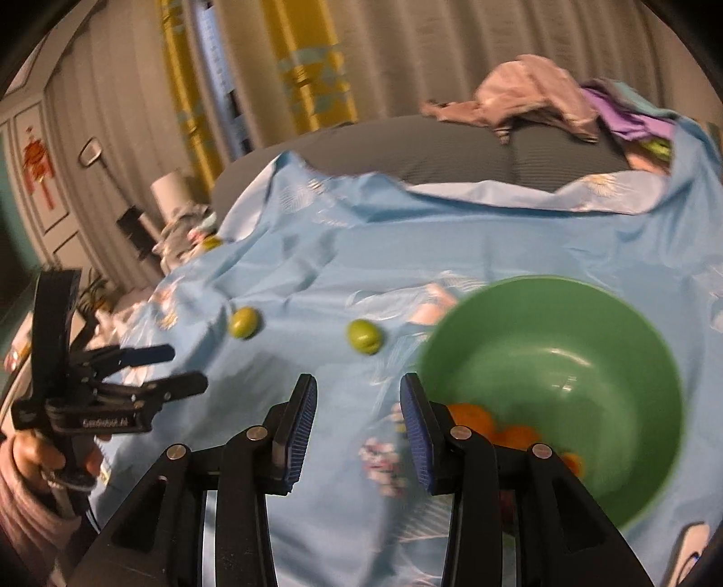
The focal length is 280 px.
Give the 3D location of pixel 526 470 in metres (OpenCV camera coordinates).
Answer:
(0.048, 0.046, 0.060)

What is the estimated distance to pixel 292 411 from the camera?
0.089m

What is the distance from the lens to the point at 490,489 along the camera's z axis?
0.174 feet

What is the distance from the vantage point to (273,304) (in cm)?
35.4

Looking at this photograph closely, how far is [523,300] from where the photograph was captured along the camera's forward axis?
208 mm

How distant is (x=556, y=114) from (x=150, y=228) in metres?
1.657

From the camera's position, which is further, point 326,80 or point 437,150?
point 326,80

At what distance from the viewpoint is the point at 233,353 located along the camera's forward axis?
1.101ft

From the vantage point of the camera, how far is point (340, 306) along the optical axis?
32.2cm

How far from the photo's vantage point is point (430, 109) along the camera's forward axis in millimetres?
474

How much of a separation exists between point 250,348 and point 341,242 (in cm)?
25.6

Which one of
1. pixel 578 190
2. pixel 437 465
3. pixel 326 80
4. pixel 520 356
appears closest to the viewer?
pixel 437 465

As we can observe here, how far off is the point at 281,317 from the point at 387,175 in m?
0.326

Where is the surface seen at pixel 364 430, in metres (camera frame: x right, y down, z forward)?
(0.004, 0.102, 0.219)

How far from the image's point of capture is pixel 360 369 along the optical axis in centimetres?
27.6

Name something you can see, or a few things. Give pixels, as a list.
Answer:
- green bowl (633, 343)

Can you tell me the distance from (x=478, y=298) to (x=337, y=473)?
0.178 m

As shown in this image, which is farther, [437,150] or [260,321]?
[437,150]
